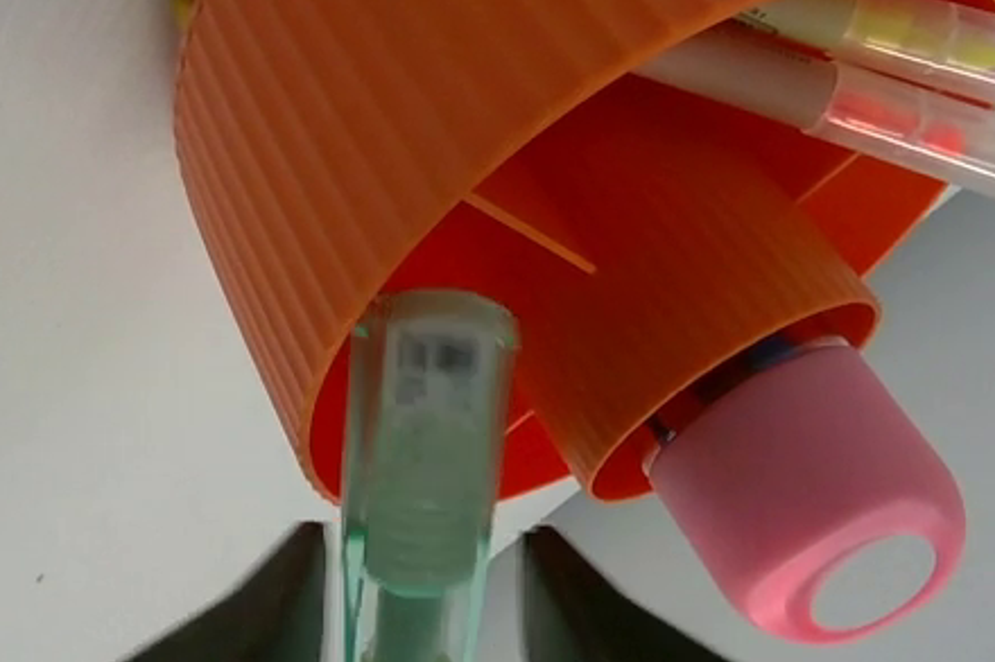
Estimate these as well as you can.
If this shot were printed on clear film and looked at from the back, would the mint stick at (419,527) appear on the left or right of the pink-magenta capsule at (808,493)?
Right.
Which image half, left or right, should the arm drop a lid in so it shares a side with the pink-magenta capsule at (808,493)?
Right.
